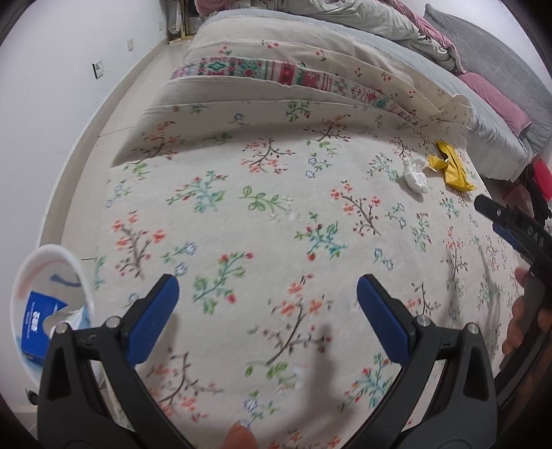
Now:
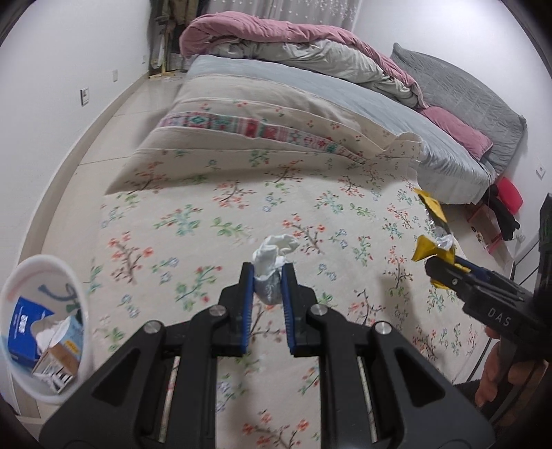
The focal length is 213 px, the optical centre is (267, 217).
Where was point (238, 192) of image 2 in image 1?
[273, 152]
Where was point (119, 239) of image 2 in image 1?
[124, 221]
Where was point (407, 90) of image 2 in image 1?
[444, 52]
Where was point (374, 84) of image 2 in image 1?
[411, 42]
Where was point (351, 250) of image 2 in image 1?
[410, 231]
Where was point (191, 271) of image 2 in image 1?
[213, 260]
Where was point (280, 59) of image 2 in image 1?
[308, 12]
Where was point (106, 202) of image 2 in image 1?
[111, 176]
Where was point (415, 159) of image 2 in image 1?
[465, 125]
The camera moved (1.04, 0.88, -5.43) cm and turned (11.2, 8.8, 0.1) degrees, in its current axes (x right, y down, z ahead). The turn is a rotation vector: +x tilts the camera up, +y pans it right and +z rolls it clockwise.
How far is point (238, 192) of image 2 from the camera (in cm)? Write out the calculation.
Match in image 1: (273, 152)
Lens distortion: small
Corrected for the turn = (273, 152) rotated by (-11.2, -8.8, -0.1) degrees = (240, 195)
Shift in y = 195 - 192 = 3 px, too small to triangulate
Estimated depth ≈ 27.5 cm
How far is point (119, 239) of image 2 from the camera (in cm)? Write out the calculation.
Match in image 1: (124, 221)
Lens distortion: too large to triangulate
Estimated depth ≈ 18.7 cm
